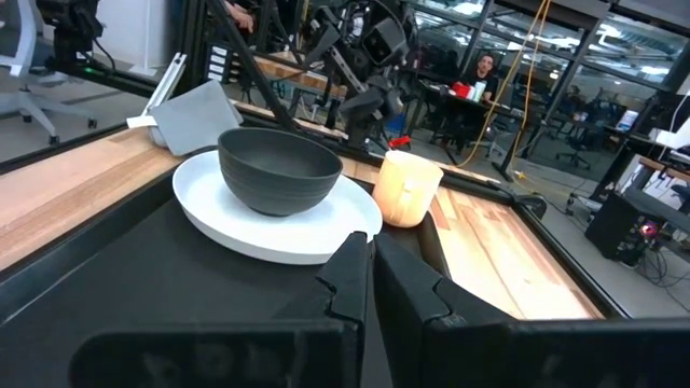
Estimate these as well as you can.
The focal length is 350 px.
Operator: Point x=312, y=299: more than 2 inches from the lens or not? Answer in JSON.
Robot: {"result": true}
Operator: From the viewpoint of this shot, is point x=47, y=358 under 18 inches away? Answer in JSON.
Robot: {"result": true}
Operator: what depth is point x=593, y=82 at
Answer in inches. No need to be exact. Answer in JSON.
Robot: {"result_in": 172}
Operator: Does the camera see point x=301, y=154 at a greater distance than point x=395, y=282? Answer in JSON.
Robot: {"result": true}
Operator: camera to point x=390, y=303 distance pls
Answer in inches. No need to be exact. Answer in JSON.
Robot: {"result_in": 3}
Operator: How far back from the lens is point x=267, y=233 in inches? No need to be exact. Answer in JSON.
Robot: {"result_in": 15}
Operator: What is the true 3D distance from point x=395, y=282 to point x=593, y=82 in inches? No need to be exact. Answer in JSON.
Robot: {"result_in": 217}
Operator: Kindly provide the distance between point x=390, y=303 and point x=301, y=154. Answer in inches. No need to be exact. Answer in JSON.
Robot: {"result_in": 17}
